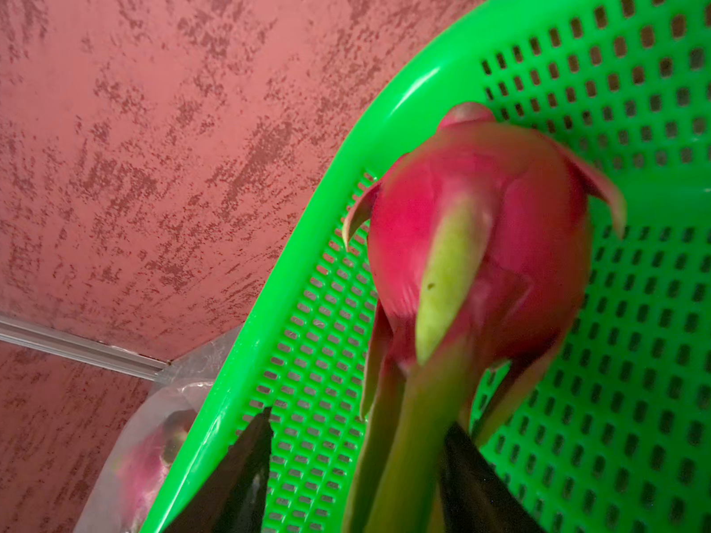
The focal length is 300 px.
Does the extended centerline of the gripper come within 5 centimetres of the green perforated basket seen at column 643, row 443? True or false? False
